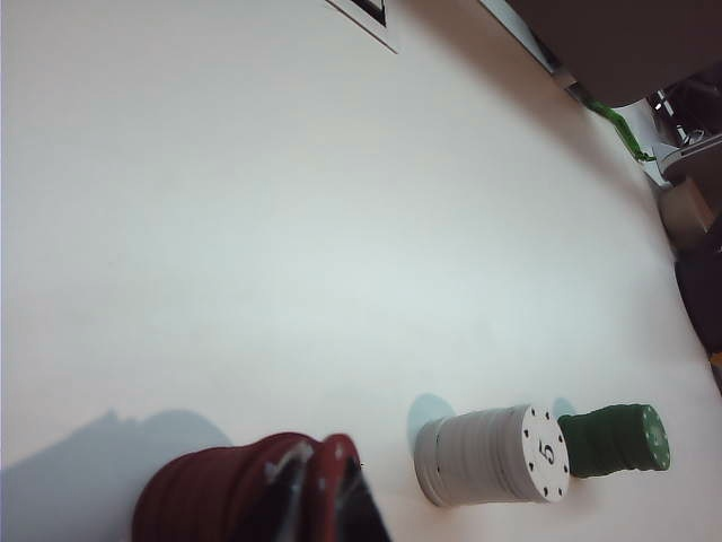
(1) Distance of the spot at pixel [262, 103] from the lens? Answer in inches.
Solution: Approx. 9 inches.
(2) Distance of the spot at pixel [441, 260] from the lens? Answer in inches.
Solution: Approx. 12 inches.
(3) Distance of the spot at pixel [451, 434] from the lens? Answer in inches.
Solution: Approx. 9 inches.
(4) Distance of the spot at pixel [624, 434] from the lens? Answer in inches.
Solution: Approx. 12 inches.
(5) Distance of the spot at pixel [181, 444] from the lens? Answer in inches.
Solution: Approx. 6 inches.
